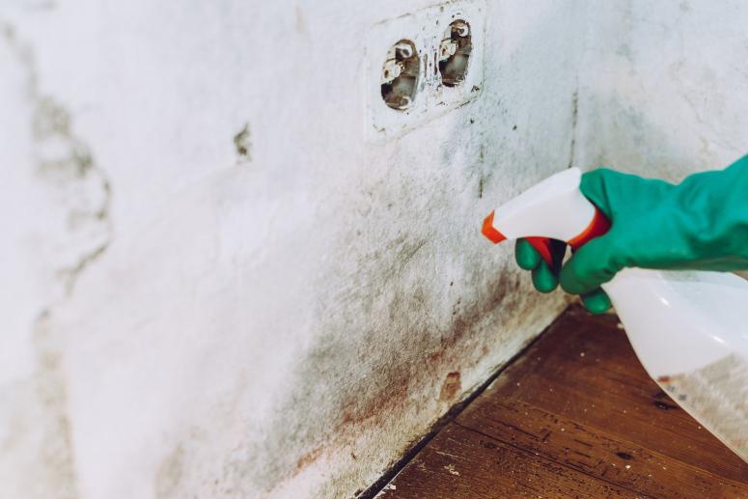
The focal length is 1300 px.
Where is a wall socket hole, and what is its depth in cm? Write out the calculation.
Pixel: (401, 75)
Edges: (396, 109), (404, 40)
Apparent size = √((404 − 396)² + (109 − 40)²) = 69 px
True size ≈ 4.3 cm
Depth = focal length × true size / apparent size = 1300 × 4.3 / 69 = 81.0 cm
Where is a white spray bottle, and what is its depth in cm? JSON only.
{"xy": [714, 347], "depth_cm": 79.8}
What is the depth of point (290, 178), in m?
0.732
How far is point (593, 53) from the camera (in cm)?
102.6
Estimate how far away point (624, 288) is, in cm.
82.2
